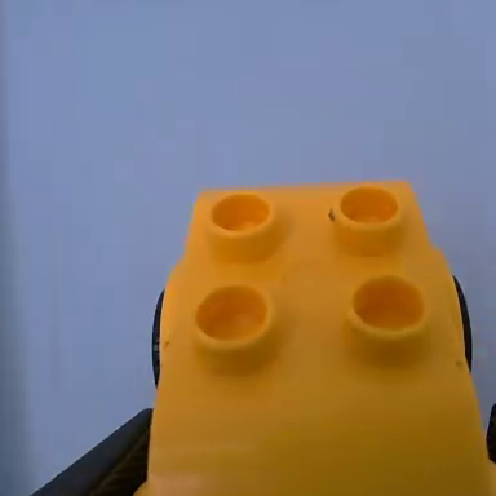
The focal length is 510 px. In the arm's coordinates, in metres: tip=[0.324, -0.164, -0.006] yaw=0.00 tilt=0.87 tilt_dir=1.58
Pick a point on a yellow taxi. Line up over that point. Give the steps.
Yellow taxi: at (314, 348)
Going straight down, the gripper lands at: (325, 435)
Offset right in the image ≈ -0.001 m
Offset up in the image ≈ 0.008 m
Image right, in the arm's axes = (cos(yaw), sin(yaw)) = (cos(0.00), sin(0.00)) = (1.000, 0.000)
Image up, in the arm's axes = (-sin(yaw), cos(yaw)) = (0.000, 1.000)
Move = offset right × image right + offset up × image up = -0.001 × (1.000, 0.000) + 0.008 × (0.000, 1.000) = (-0.001, 0.008) m
Target = tip + move = (0.324, -0.164) + (-0.001, 0.008) = (0.323, -0.156) m
Length of the move = √((-0.001)² + 0.008²) = 0.008 m
Already lined up (within 0.02 m)? 0.008 < 0.02, so yes
